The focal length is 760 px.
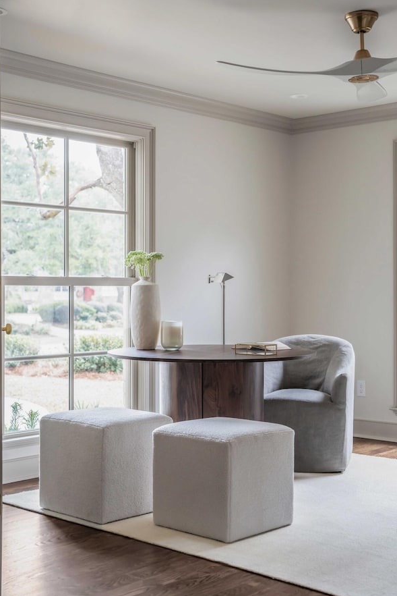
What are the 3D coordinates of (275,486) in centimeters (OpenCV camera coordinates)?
(34, 84, 336)

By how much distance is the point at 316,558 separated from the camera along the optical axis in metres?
2.97

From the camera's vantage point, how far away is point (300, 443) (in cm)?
448

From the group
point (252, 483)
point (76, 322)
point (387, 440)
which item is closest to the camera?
point (252, 483)

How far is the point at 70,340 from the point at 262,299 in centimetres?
186

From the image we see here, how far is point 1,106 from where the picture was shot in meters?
4.28

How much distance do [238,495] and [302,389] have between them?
1777 mm

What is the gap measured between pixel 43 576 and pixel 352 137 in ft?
13.8

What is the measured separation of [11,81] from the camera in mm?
4361

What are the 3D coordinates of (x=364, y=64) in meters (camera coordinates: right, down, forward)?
(0.80, -1.13, 3.66)

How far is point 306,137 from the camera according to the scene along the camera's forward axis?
6177 millimetres

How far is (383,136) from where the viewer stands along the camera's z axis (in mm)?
5696

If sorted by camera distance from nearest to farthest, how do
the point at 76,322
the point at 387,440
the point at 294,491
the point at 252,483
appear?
the point at 252,483 → the point at 294,491 → the point at 76,322 → the point at 387,440

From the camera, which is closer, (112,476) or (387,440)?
(112,476)

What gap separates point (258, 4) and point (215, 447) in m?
2.07

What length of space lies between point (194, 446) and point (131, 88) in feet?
8.69

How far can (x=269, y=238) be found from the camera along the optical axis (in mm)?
6081

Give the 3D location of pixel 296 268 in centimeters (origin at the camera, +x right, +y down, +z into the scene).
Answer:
(81, -24, 625)

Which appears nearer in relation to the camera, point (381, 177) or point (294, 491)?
point (294, 491)

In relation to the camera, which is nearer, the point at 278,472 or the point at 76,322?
the point at 278,472

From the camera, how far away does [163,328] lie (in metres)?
4.21

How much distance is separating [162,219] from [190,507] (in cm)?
238

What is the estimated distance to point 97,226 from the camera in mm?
4905
